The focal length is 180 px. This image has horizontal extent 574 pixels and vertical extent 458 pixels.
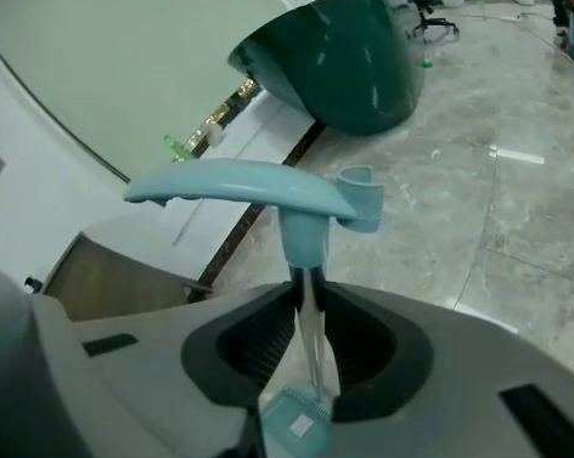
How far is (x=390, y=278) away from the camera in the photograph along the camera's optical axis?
53.0 centimetres

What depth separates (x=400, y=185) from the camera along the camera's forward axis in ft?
2.057

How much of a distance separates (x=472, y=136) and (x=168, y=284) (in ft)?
5.128

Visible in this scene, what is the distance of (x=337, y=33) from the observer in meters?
0.323

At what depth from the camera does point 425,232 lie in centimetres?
50.8

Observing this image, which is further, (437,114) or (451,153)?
(437,114)

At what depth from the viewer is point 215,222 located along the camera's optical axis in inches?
39.60

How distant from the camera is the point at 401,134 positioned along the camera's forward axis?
0.714 m

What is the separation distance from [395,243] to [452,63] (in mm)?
1359

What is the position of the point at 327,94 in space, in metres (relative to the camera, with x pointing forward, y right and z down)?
(0.563, 0.145, -0.504)

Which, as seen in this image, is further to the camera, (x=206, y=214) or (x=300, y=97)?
(x=206, y=214)

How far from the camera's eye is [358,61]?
0.410 metres

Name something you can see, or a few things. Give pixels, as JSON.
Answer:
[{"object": "teal grip", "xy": [257, 188]}]

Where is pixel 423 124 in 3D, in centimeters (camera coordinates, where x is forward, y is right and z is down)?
(64.8, 65.7, -48.8)

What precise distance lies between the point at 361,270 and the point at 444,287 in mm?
268

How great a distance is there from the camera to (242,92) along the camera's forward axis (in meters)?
0.984

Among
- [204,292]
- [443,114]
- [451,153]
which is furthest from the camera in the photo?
[204,292]

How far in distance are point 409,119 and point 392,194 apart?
48.4 cm
